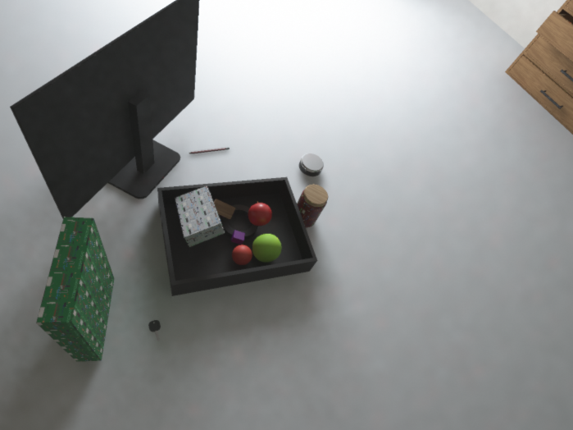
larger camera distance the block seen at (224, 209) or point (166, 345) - The block seen at (224, 209).
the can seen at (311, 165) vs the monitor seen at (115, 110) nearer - The monitor.
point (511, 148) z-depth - 170cm.
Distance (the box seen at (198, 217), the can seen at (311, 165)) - 49cm.
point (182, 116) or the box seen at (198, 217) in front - The box seen at (198, 217).
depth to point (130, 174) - 110cm.
